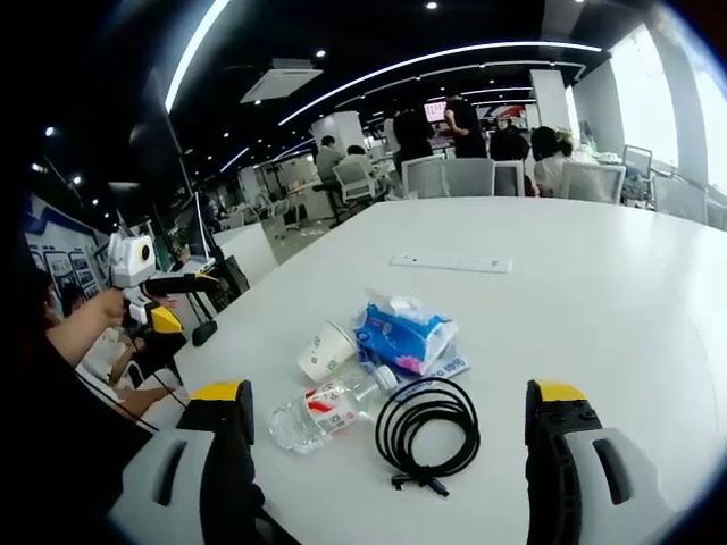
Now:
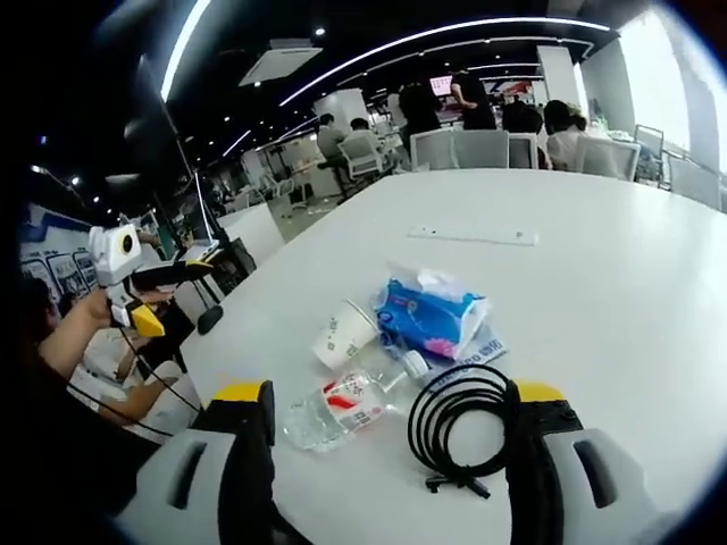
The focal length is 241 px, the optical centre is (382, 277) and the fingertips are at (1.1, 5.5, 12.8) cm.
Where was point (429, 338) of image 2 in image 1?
[400, 356]
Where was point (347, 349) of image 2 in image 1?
[328, 363]
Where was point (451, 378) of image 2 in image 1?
[416, 390]
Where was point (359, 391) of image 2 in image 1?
[335, 397]
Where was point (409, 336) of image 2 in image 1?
[383, 354]
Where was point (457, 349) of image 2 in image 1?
[423, 365]
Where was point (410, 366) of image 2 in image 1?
[381, 379]
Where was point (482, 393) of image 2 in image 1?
[444, 404]
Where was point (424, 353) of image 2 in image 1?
[394, 368]
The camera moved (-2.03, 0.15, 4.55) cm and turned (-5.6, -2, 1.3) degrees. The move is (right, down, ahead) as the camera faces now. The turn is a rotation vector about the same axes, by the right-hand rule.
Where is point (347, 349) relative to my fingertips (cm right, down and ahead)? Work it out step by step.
In image 1: (328, 363)
Lens distortion: too large to triangulate
Depth by eye ≈ 30.0 cm
Right of the camera ≈ -4.6 cm
Down from the camera ≈ 9.2 cm
From the fingertips = (right, down, depth) - fingertips = (-4.6, 9.2, 30.0) - (1.1, 5.5, 12.8) = (-5.7, 3.7, 17.2) cm
If I closed now, would that point be between the fingertips? no
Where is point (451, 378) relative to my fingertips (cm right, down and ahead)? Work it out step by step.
In image 1: (416, 390)
Lens distortion: too large to triangulate
Depth by eye ≈ 25.7 cm
Right of the camera ≈ 8.1 cm
Down from the camera ≈ 11.8 cm
From the fingertips = (right, down, depth) - fingertips = (8.1, 11.8, 25.7) - (1.1, 5.5, 12.8) = (7.0, 6.3, 12.9) cm
If I closed now, would that point be between the fingertips? no
